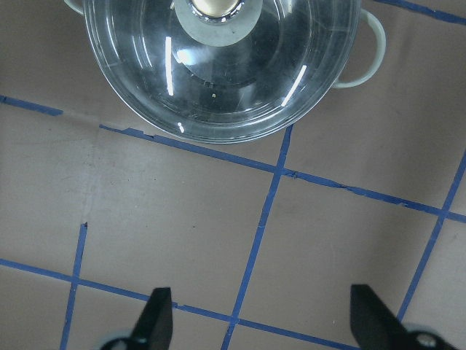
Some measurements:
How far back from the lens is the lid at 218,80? 400 mm
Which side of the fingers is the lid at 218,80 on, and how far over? 31 mm left
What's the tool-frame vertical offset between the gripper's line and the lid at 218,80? 142 mm up
